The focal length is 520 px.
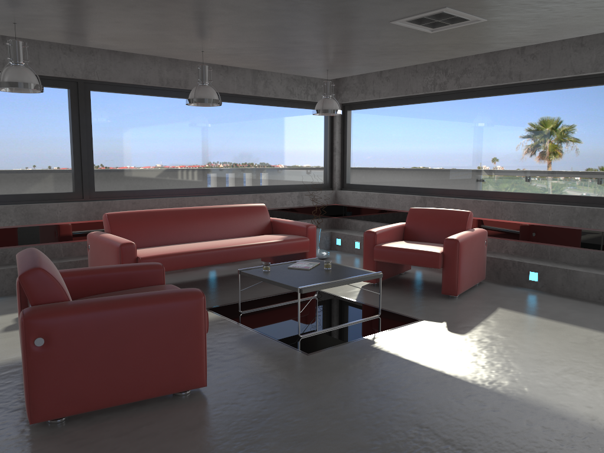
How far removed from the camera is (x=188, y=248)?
18.9ft

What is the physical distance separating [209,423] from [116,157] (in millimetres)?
4759

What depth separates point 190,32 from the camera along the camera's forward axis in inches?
188

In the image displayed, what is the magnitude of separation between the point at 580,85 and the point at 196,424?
18.4 feet

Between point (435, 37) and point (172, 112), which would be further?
point (172, 112)

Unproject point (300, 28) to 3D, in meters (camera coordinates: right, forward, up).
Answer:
(-0.01, 4.59, 1.74)

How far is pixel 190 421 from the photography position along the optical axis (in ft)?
9.84

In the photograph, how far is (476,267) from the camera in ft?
19.8

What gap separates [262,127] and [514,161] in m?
3.75

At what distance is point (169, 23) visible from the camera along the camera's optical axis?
175 inches

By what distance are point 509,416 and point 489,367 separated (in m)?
0.74

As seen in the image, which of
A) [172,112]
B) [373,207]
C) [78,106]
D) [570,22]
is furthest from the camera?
[373,207]

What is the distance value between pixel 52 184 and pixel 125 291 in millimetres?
3142

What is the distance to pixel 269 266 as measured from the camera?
199 inches

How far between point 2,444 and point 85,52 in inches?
195

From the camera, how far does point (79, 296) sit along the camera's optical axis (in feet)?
12.6

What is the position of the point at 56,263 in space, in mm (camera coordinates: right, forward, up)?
(-2842, 6051, -426)

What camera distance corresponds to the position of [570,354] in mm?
4065

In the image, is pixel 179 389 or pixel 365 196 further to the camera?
pixel 365 196

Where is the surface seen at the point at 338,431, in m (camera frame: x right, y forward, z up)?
(0.20, 2.89, -1.13)

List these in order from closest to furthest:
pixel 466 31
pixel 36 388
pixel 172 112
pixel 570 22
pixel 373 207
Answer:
pixel 36 388
pixel 570 22
pixel 466 31
pixel 172 112
pixel 373 207

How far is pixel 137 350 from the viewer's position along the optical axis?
3.10 m

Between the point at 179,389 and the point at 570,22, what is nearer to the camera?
the point at 179,389
